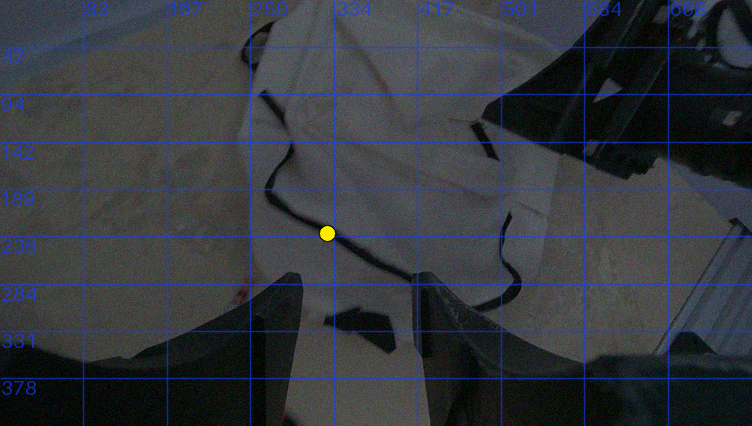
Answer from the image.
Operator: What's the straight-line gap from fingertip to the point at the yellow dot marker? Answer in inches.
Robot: roughly 9.3 in
